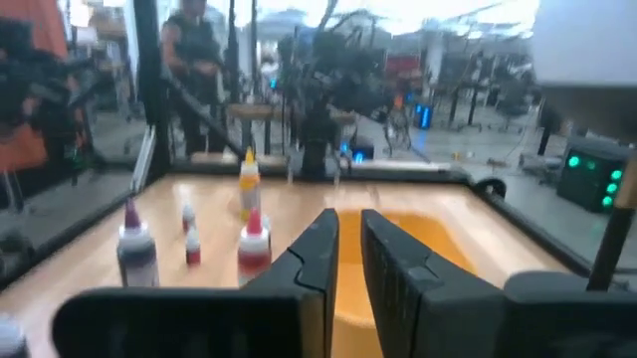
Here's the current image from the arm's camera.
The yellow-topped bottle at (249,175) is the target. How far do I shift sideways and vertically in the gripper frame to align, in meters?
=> left: 0.123, down: 0.128
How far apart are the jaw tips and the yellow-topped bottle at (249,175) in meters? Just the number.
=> 0.439
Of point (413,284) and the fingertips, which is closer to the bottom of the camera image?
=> point (413,284)
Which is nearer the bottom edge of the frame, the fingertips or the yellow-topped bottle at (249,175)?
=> the fingertips
